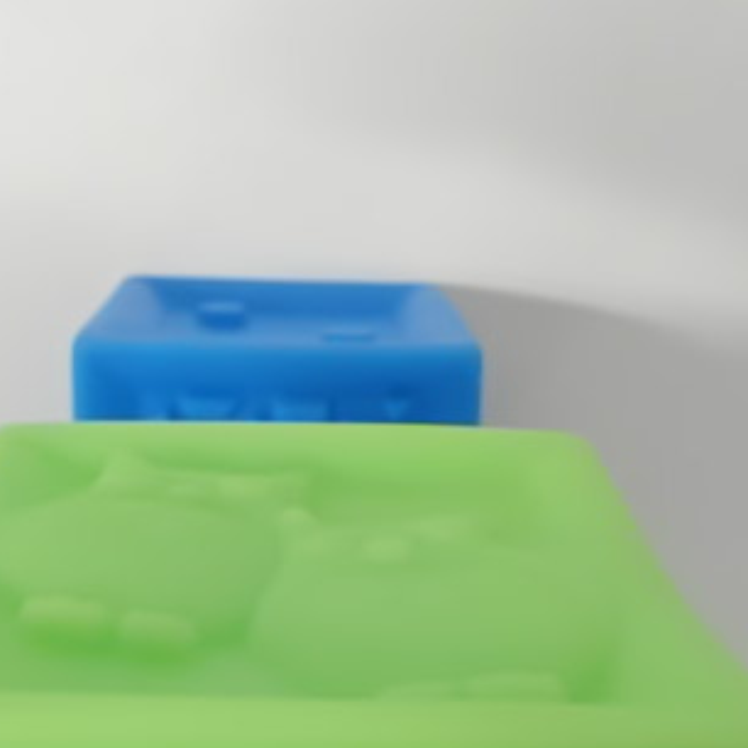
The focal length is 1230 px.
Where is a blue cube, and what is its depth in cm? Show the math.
Location: (177, 348)
Opposite edges: (74, 347), (480, 352)
Size in the image = √((480 − 74)² + (352 − 347)²) = 406 px
Real size ≈ 5.2 cm
Depth = focal length × real size / size in the image = 1230 × 5.2 / 406 = 15.8 cm
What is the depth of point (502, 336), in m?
0.21
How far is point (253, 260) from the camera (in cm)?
20.4
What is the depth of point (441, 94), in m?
0.20
